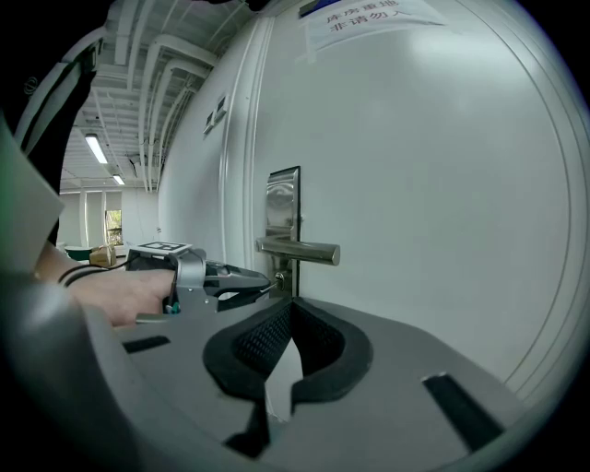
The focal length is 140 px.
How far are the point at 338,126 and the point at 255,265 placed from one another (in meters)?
0.30

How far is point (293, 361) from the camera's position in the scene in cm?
26.1

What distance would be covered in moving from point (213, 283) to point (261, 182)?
0.21 metres

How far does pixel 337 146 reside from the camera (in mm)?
174

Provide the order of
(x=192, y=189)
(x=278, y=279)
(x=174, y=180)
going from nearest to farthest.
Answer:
(x=278, y=279) < (x=192, y=189) < (x=174, y=180)

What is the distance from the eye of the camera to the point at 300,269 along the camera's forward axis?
229 millimetres

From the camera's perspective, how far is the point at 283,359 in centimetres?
28.1

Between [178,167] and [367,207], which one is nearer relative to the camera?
[367,207]

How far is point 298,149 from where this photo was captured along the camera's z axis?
214 mm

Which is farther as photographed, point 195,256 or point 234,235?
point 234,235

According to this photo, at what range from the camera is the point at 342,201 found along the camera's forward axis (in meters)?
0.18

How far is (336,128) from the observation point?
17.1 centimetres

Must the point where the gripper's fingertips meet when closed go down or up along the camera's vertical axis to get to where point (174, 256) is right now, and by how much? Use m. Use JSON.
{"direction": "up", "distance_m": 0.027}

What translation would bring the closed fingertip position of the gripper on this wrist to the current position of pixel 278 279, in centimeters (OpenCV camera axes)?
(-2.3, 3.5, 14.0)

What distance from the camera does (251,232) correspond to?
0.989 ft

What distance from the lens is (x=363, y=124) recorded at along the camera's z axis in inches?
5.83

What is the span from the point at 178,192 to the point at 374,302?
1.25 m

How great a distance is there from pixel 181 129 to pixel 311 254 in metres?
1.79

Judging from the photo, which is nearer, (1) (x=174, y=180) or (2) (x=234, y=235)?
(2) (x=234, y=235)

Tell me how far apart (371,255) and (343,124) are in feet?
0.61

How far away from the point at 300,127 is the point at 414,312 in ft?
1.06

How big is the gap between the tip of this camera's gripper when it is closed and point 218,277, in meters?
0.10

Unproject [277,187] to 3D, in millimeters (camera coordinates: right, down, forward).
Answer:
(-32, -79, 240)

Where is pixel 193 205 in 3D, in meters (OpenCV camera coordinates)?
(-0.494, -0.129, 0.580)

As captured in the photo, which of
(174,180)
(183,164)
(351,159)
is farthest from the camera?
(174,180)

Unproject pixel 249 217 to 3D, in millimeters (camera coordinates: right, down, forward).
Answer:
(-102, -33, 300)

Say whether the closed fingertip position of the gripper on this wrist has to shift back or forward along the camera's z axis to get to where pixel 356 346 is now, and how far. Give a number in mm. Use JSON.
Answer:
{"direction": "back", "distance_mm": 55}
